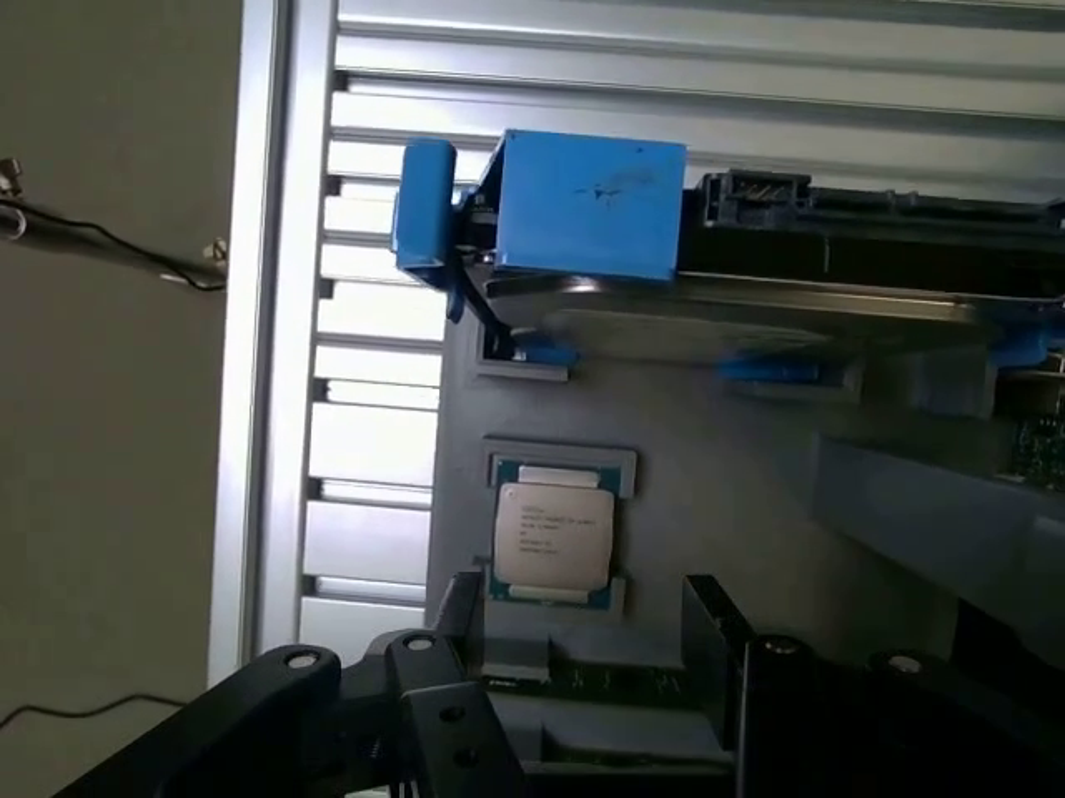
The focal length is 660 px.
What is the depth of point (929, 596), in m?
0.240
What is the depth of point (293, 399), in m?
0.253
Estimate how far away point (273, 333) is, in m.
0.253
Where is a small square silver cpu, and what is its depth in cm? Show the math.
Location: (553, 527)
Edges: (494, 539), (612, 545)
Span in the image = √((612 − 494)² + (545 − 539)²) = 118 px
Real span ≈ 4.1 cm
Distance from the camera = focal length × real span ÷ span in the image = 660 × 4.1 ÷ 118 = 22.9 cm
